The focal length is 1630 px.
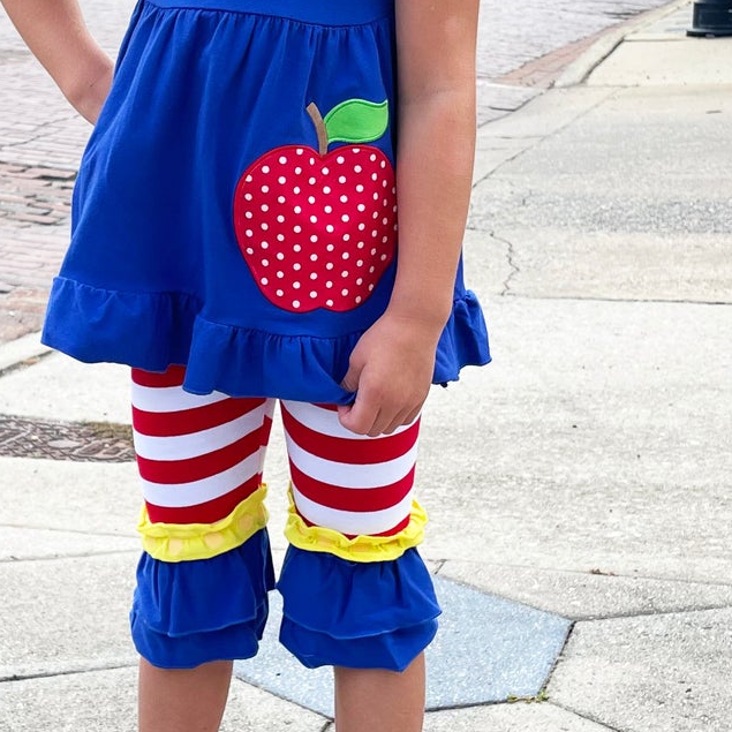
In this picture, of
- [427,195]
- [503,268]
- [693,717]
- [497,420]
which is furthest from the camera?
[503,268]

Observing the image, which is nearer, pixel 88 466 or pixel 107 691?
pixel 107 691

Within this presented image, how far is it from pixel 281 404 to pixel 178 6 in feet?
1.52

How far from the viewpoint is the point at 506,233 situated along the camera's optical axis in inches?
246

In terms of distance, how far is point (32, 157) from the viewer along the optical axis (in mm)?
8009

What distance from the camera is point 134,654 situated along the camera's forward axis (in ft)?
8.84

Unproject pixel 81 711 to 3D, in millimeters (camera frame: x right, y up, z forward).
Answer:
(-432, -521, 2508)

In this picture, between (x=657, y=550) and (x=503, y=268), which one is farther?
(x=503, y=268)

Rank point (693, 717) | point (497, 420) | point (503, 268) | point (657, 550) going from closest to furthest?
1. point (693, 717)
2. point (657, 550)
3. point (497, 420)
4. point (503, 268)

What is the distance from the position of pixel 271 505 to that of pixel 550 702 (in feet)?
3.15

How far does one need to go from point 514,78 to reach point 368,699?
32.5 ft

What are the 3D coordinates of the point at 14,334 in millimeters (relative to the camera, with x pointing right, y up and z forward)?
(-1067, 94, 4924)

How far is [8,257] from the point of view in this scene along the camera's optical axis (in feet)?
19.5

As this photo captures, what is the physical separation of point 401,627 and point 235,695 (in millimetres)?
786

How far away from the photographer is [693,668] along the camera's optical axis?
8.82 feet

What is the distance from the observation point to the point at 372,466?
1.84 m

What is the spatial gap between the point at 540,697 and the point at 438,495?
2.97 feet

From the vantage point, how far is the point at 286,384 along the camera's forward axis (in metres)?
1.72

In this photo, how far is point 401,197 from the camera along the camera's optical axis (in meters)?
1.73

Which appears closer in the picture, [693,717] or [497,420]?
[693,717]

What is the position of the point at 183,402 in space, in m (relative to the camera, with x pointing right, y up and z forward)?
(-0.21, -0.04, 1.87)

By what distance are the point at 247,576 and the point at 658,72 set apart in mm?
10071

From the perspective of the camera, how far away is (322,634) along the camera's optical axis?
1880 mm
